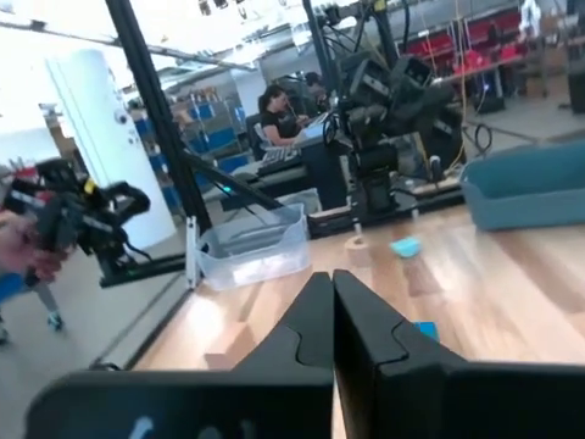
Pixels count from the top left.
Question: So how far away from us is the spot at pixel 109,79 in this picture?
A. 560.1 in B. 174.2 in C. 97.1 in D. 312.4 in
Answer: B

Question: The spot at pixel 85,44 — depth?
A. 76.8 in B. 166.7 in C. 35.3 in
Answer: B

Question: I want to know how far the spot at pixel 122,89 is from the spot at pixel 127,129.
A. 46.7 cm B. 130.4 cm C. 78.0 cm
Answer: A

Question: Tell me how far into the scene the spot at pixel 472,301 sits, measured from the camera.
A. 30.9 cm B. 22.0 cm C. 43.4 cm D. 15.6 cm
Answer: C

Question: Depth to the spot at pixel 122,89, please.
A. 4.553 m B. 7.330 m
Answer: A

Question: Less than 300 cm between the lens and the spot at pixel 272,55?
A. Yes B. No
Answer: B

